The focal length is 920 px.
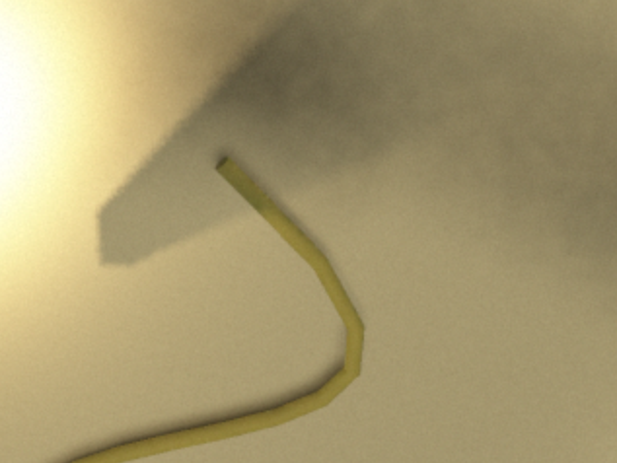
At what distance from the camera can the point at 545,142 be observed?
0.23 metres

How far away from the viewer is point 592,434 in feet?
0.87

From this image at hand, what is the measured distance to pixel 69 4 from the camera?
19.8cm

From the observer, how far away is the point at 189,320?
0.24 m

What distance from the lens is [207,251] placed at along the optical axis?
0.23m

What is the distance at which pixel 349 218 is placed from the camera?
0.23 metres

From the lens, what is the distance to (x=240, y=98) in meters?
0.21

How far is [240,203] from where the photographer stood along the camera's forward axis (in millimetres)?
224

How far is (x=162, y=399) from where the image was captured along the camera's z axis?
0.803 feet
